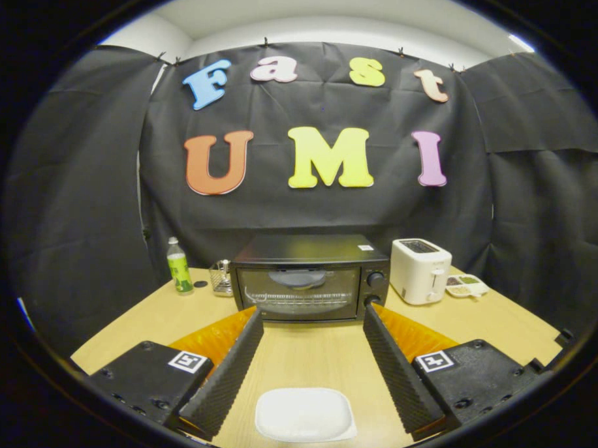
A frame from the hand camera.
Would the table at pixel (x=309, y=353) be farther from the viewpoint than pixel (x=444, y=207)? No
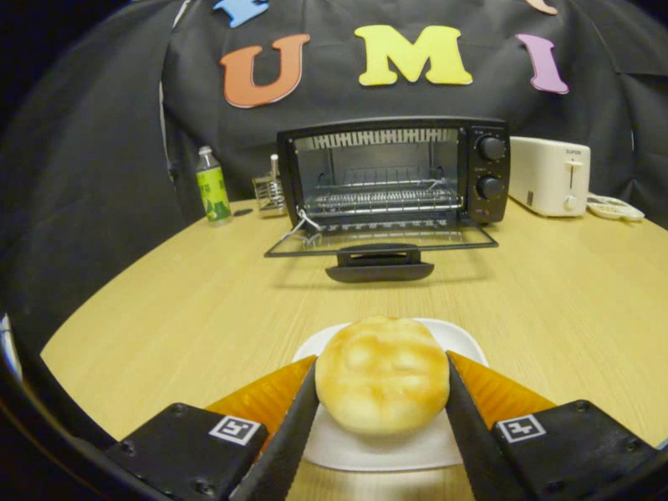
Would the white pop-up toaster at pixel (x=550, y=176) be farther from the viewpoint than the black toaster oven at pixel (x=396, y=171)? No
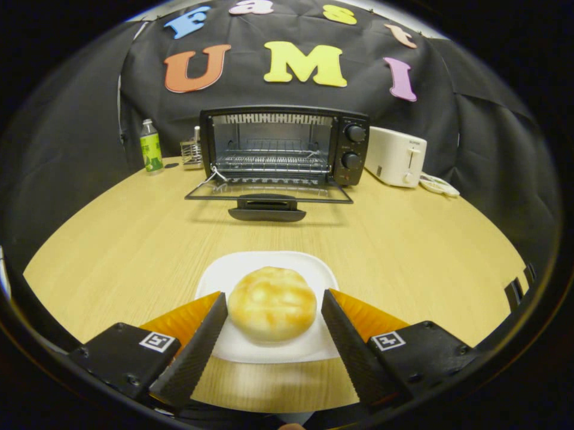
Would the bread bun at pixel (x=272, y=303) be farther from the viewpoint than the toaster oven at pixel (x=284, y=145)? No
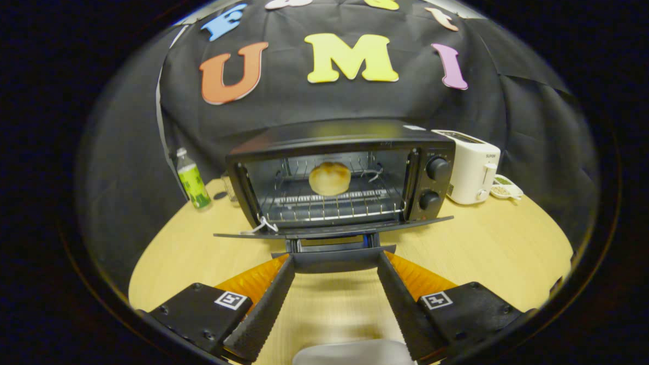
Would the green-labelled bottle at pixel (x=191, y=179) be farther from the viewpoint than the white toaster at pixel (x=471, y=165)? Yes
